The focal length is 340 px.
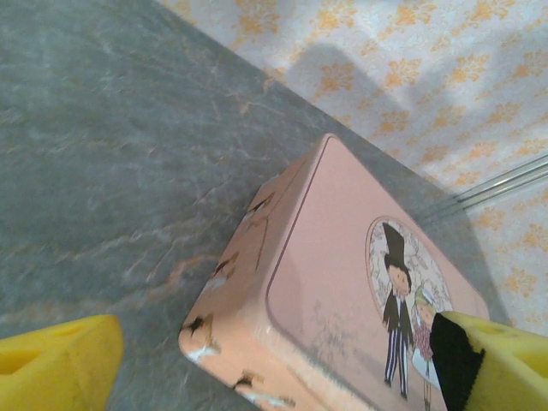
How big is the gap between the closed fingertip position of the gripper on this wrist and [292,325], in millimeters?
67

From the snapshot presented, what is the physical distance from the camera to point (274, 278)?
161 mm

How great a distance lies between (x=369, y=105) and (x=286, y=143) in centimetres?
21.4

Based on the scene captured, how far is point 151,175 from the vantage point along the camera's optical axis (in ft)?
0.799

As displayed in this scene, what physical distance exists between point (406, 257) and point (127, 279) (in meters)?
0.201

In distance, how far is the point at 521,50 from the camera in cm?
45.5

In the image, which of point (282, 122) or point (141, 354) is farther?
point (282, 122)

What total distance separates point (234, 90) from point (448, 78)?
33.1 centimetres

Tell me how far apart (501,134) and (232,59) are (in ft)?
1.680

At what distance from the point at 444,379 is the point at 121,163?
22.1 centimetres

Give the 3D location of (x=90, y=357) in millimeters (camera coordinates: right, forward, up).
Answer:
(-44, 82, -37)

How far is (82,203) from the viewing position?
20.3 centimetres

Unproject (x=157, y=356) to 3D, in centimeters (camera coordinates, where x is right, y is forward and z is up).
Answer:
(-6.5, 19.4, -8.7)

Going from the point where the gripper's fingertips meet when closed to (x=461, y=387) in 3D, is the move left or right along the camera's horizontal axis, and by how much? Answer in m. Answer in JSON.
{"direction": "right", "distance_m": 0.044}

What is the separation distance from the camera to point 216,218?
0.266 m

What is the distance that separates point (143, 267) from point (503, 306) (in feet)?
2.331

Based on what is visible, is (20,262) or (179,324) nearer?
(20,262)

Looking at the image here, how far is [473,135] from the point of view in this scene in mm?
599

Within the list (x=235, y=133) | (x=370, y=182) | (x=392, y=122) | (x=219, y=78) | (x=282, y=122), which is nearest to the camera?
(x=370, y=182)

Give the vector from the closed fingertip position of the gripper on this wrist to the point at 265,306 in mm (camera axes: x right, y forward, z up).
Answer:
(-3, 58, -10)

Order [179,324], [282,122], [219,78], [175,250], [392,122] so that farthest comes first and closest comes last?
[392,122], [282,122], [219,78], [175,250], [179,324]

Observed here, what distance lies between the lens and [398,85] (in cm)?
49.1

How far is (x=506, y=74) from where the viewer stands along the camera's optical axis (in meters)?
0.487

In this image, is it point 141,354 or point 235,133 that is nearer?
point 141,354

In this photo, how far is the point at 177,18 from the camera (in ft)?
1.142

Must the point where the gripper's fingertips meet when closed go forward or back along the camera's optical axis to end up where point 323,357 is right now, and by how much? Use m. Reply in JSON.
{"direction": "forward", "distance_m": 0.067}

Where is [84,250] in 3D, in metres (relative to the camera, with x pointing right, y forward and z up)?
(-0.106, 0.192, -0.025)
